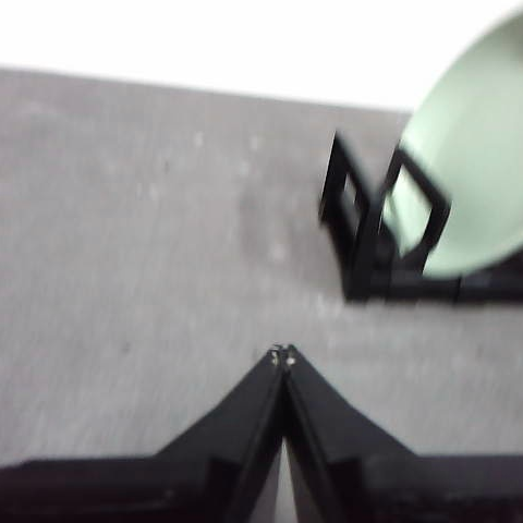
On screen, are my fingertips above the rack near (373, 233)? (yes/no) No.
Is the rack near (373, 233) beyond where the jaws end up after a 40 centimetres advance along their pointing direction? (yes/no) No.
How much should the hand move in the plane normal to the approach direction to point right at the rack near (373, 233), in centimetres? 5.9 right / 2.4 down
